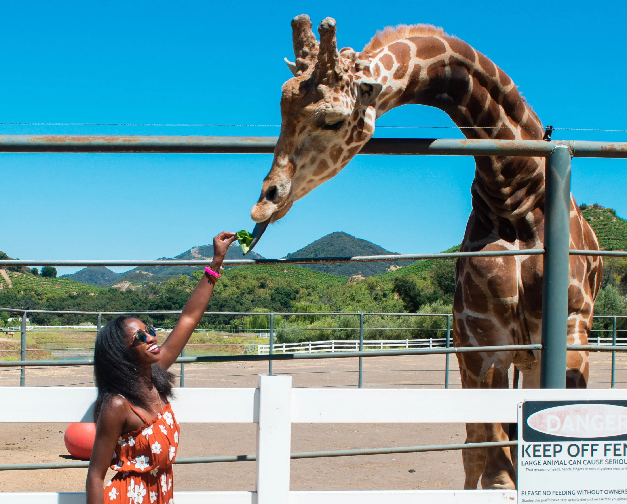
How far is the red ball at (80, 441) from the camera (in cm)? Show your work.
Edges: (81, 422), (81, 459)
True size ≈ 15.8 cm
Size in pixels = 459 - 422 = 37 px
Focal length ≈ 1580 px
Depth = focal length * true size / size in pixels = 1580 * 15.8 / 37 = 674.7 cm
